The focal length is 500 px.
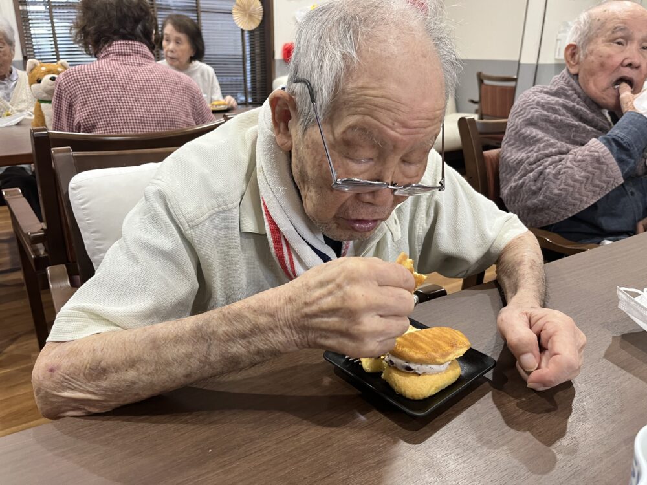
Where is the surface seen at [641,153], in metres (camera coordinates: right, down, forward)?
(1.15, -0.32, 1.80)

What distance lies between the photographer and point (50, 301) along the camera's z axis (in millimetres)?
2885

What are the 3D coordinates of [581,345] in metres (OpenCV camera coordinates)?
(0.44, 0.18, 0.85)

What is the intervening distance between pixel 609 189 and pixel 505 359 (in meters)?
1.20

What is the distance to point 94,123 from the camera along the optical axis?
7.18 ft

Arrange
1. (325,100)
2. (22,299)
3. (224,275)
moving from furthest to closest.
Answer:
1. (22,299)
2. (224,275)
3. (325,100)

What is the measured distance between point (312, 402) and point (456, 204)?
758mm

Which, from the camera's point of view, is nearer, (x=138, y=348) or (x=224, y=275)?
(x=138, y=348)

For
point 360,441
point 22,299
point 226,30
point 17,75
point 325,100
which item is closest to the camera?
point 360,441

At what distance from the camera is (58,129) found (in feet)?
7.51

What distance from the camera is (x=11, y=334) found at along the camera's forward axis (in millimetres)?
2492

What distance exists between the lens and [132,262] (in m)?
0.89

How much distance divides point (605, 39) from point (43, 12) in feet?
18.1

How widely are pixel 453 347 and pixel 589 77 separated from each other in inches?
63.9

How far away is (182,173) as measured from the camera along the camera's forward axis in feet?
3.24

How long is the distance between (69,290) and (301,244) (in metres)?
0.75

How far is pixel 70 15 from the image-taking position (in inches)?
215

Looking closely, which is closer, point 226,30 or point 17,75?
point 17,75

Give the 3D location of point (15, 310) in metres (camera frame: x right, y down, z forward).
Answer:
(-1.69, 0.37, 2.73)

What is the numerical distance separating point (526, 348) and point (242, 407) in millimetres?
479

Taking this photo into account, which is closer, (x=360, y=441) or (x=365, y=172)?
(x=360, y=441)

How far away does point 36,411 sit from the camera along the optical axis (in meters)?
1.93

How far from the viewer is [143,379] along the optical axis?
2.47ft
